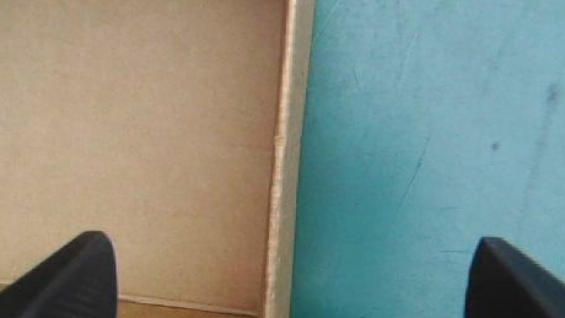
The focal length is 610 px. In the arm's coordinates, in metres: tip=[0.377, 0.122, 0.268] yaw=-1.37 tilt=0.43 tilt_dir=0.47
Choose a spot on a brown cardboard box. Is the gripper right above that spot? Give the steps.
Brown cardboard box: pixel (102, 23)
Spot straight below the gripper: (328, 202)
Error right in the picture: about -0.119 m
Error up in the picture: about 0.089 m
Picture right, in the arm's axes = (cos(yaw), sin(yaw)) = (cos(-1.37), sin(-1.37)) = (0.199, -0.980)
Picture up, in the arm's axes = (-sin(yaw), cos(yaw)) = (0.980, 0.199)
Move = error right * picture right + error up * picture up = -0.119 * (0.199, -0.980) + 0.089 * (0.980, 0.199) = (0.064, 0.134) m
Goal = tip + move = (0.377, 0.122) + (0.064, 0.134) = (0.441, 0.256) m
Distance to move = sqrt(0.064^2 + 0.134^2) = 0.148 m
Lined up (within 0.02 m)? 0.148 >= 0.02, so no
